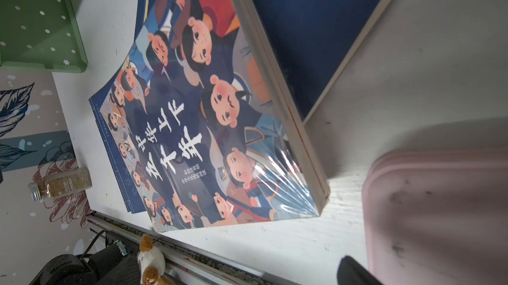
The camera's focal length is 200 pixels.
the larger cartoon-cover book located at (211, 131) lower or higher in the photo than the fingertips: higher
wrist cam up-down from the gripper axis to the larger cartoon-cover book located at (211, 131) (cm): 3.2 up
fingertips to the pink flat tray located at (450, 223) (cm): 9.4 to the right, 2.1 up, 0.4 forward
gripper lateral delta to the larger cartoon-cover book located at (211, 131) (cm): 1.9 to the left
